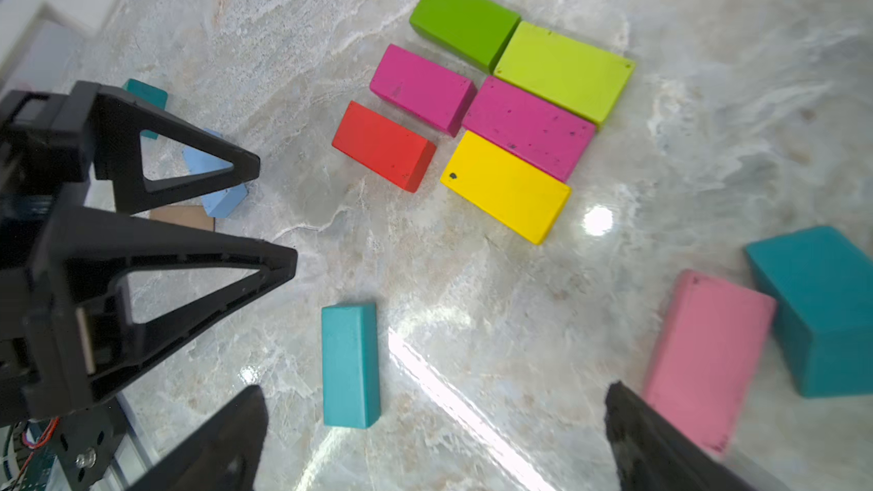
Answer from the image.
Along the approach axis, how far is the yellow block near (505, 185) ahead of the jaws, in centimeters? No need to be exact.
~10 centimeters
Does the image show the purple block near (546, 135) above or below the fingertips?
above
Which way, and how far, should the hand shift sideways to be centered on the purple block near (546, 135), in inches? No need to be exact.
right 2 inches
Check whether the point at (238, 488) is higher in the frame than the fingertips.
no
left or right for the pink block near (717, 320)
right
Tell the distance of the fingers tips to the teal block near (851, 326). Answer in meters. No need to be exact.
~0.14 meters
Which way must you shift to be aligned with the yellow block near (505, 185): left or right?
right
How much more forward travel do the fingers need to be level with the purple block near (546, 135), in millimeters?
~102 millimeters
